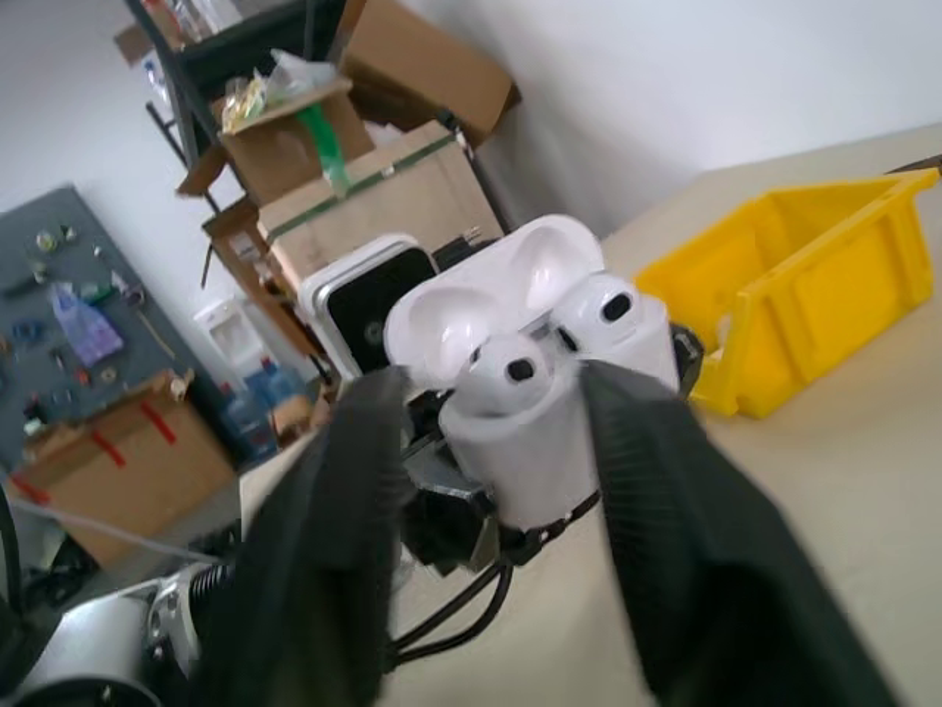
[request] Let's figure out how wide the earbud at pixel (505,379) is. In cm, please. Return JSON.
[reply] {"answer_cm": 1.8}
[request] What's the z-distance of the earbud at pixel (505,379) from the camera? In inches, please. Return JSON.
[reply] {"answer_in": 4.3}
